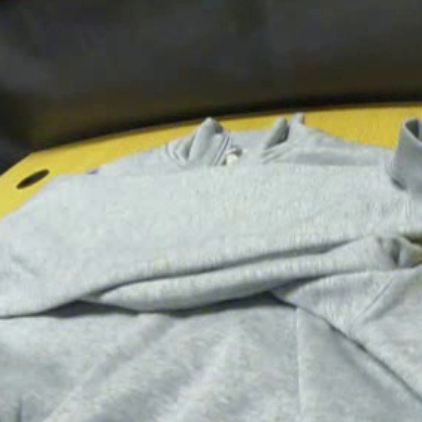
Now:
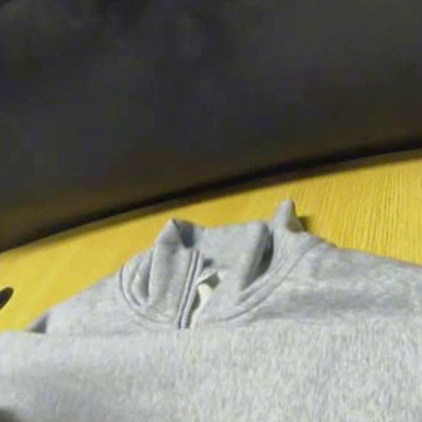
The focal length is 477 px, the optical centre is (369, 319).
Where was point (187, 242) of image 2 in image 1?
[220, 132]
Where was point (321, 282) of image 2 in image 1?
[320, 148]
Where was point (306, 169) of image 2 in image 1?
[308, 106]
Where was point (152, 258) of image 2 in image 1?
[194, 137]
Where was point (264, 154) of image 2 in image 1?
[283, 89]
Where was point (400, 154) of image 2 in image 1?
[381, 103]
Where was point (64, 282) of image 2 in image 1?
[106, 158]
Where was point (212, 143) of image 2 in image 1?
[246, 76]
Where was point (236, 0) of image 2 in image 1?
out of view
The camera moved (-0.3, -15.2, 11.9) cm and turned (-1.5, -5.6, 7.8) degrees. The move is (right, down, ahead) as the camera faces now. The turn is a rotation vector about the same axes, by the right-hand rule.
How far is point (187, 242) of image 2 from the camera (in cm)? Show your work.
In image 1: (220, 132)
Lens distortion: too large to triangulate
Estimated depth ≈ 39.0 cm
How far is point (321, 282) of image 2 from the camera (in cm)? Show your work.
In image 1: (320, 148)
Lens distortion: too large to triangulate
Estimated depth ≈ 28.4 cm
